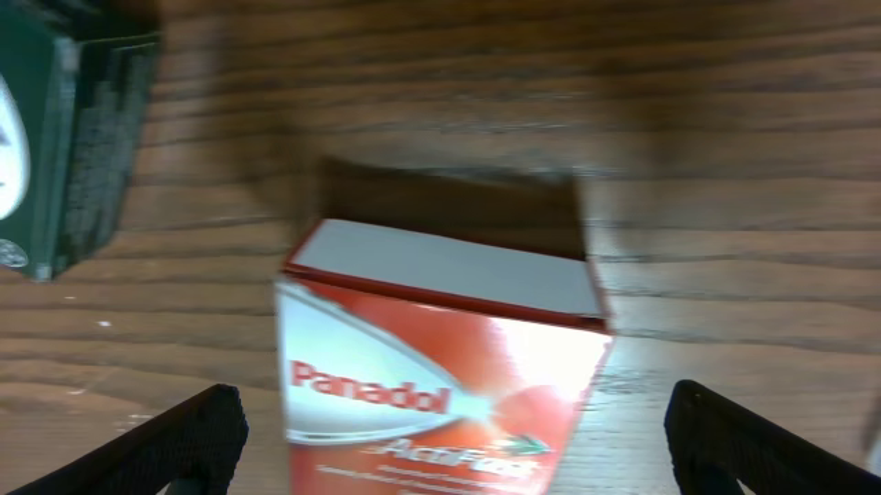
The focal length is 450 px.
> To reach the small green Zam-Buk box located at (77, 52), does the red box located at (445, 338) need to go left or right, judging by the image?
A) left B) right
A
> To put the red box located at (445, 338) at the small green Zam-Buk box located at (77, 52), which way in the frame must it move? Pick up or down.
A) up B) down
A
